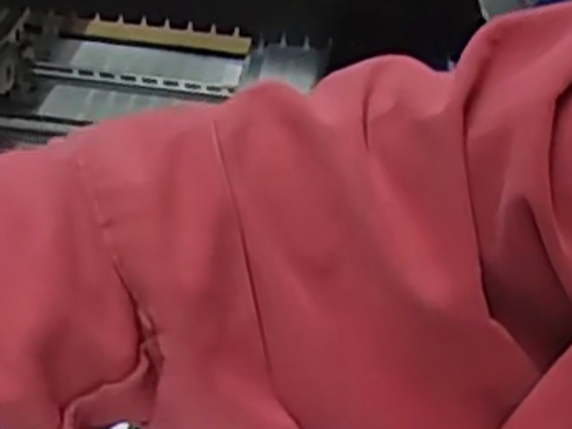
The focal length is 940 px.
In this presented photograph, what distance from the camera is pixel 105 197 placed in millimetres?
269

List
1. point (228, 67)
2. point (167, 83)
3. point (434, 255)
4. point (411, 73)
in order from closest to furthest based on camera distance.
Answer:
1. point (434, 255)
2. point (411, 73)
3. point (167, 83)
4. point (228, 67)

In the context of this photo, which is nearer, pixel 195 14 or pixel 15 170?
pixel 15 170

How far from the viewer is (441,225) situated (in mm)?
262

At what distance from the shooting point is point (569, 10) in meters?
0.271

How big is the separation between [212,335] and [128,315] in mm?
26

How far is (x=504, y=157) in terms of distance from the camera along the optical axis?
0.255m

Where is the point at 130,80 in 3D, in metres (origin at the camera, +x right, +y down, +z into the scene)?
(-0.121, -0.104, 0.734)

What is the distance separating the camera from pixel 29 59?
716mm

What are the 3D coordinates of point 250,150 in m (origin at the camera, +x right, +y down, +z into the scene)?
(-0.011, -0.019, 0.283)

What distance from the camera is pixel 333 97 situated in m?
0.297

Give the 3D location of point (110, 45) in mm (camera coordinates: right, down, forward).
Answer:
(-157, -151, 845)

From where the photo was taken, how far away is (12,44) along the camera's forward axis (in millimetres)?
704

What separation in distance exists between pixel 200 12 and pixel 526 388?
1.307 feet

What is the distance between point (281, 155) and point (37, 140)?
0.424m

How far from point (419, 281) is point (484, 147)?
0.041 metres

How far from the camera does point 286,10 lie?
23.92 inches

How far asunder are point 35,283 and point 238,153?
0.070 metres

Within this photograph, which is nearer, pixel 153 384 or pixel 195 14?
pixel 153 384

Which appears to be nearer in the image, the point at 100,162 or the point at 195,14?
the point at 100,162

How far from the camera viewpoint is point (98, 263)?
0.268 metres

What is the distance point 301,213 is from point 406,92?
0.048 metres

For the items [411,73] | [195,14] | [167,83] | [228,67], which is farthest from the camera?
[228,67]
